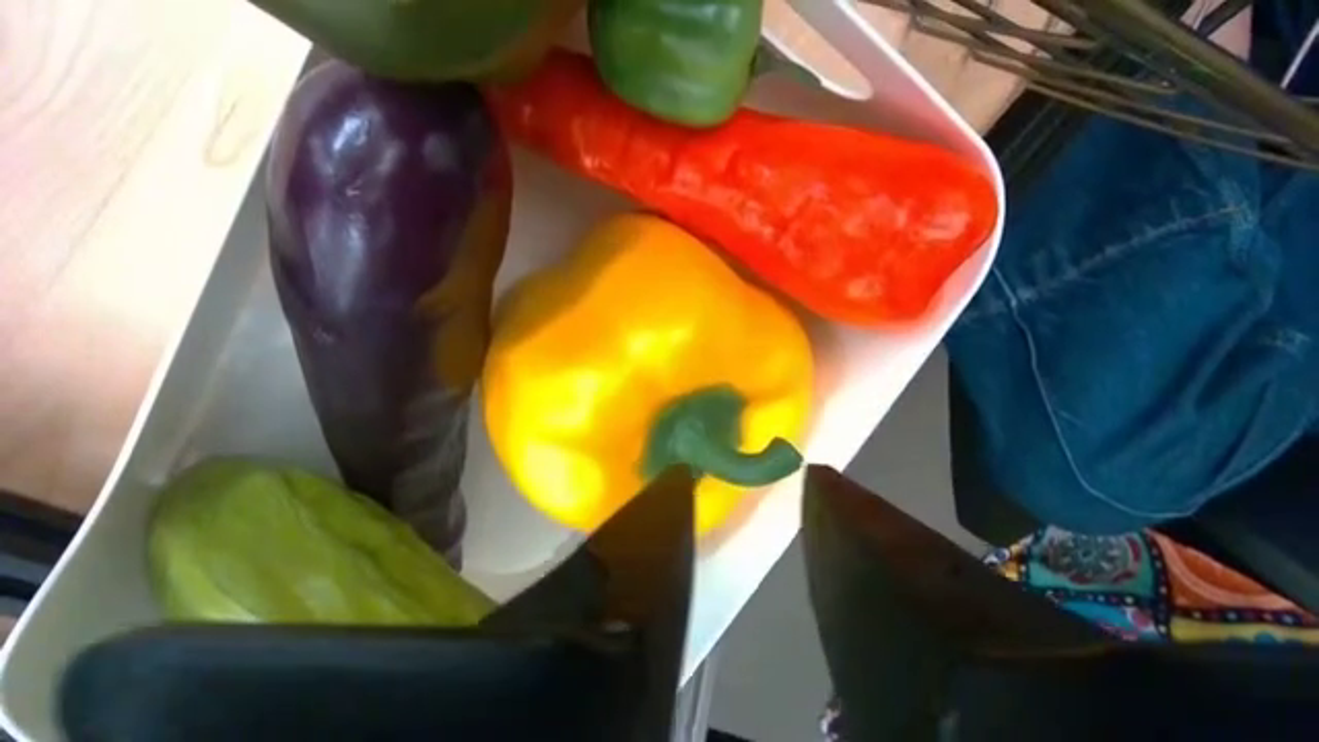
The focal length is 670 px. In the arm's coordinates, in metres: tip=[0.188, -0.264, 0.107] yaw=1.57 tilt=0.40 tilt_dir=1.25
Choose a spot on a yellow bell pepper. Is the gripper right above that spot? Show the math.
Yellow bell pepper: pixel (641, 372)
Where the gripper would land: (653, 401)
Error right in the picture ~ -0.003 m
Error up in the picture ~ 0.006 m
Picture right, in the arm's axes = (cos(yaw), sin(yaw)) = (cos(1.57), sin(1.57)) = (0.001, 1.000)
Picture up, in the arm's axes = (-sin(yaw), cos(yaw)) = (-1.000, 0.001)
Move = error right * picture right + error up * picture up = -0.003 * (0.001, 1.000) + 0.006 * (-1.000, 0.001) = (-0.006, -0.003) m
Target = tip + move = (0.188, -0.264) + (-0.006, -0.003) = (0.182, -0.267) m
Distance to move = sqrt((-0.006)**2 + (-0.003)**2) = 0.007 m
Lined up (within 0.02 m)? 0.007 < 0.02, so yes
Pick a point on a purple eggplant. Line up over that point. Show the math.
Purple eggplant: pixel (388, 246)
Where the gripper would land: (653, 401)
Error right in the picture ~ -0.045 m
Error up in the picture ~ 0.035 m
Picture right, in the arm's axes = (cos(yaw), sin(yaw)) = (cos(1.57), sin(1.57)) = (0.001, 1.000)
Picture up, in the arm's axes = (-sin(yaw), cos(yaw)) = (-1.000, 0.001)
Move = error right * picture right + error up * picture up = -0.045 * (0.001, 1.000) + 0.035 * (-1.000, 0.001) = (-0.035, -0.045) m
Target = tip + move = (0.188, -0.264) + (-0.035, -0.045) = (0.153, -0.309) m
Distance to move = sqrt((-0.035)**2 + (-0.045)**2) = 0.057 m
Lined up already (within 0.02 m)? 0.057 >= 0.02, so no
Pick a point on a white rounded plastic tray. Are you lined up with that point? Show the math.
White rounded plastic tray: pixel (889, 392)
Where the gripper would land: (653, 401)
Error right in the picture ~ 0.057 m
Error up in the picture ~ -0.008 m
Picture right, in the arm's axes = (cos(yaw), sin(yaw)) = (cos(1.57), sin(1.57)) = (0.001, 1.000)
Picture up, in the arm's axes = (-sin(yaw), cos(yaw)) = (-1.000, 0.001)
Move = error right * picture right + error up * picture up = 0.057 * (0.001, 1.000) + (-0.008) * (-1.000, 0.001) = (0.008, 0.057) m
Target = tip + move = (0.188, -0.264) + (0.008, 0.057) = (0.196, -0.207) m
Distance to move = sqrt(0.008**2 + 0.057**2) = 0.058 m
Lined up (within 0.02 m)? 0.058 >= 0.02, so no
